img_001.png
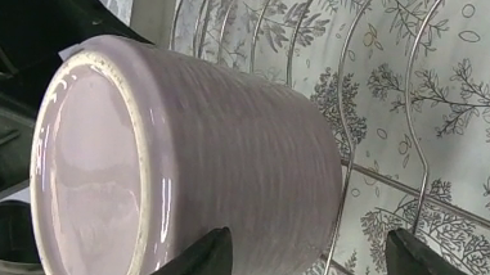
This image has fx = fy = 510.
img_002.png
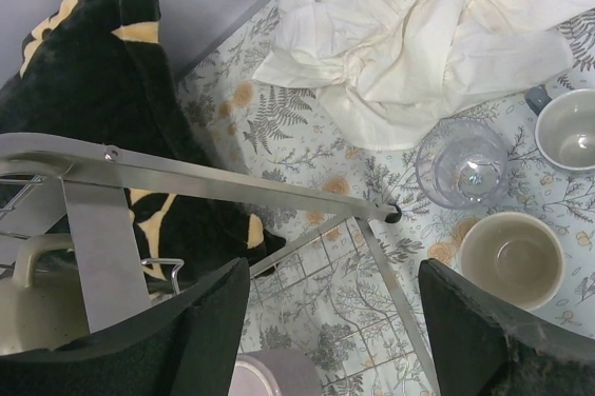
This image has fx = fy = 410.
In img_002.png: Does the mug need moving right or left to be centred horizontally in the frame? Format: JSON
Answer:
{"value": "left"}
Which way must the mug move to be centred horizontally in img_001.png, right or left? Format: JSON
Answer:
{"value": "right"}
